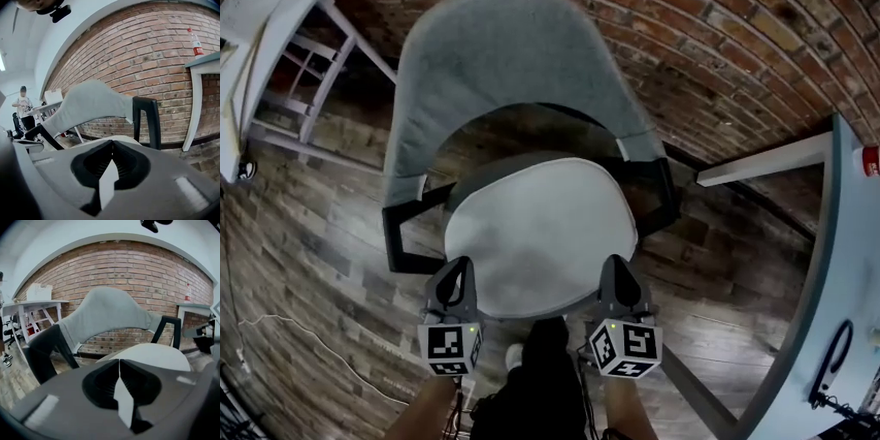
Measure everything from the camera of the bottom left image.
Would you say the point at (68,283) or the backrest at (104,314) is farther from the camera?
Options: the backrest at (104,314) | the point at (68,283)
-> the point at (68,283)
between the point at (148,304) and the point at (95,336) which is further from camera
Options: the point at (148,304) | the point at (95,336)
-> the point at (95,336)
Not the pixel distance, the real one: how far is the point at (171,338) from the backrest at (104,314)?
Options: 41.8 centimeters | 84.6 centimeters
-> 84.6 centimeters
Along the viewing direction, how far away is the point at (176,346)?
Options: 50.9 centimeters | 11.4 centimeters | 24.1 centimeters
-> 24.1 centimeters
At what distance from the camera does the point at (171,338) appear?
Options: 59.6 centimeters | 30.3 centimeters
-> 59.6 centimeters
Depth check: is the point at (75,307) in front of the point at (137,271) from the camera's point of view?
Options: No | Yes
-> No
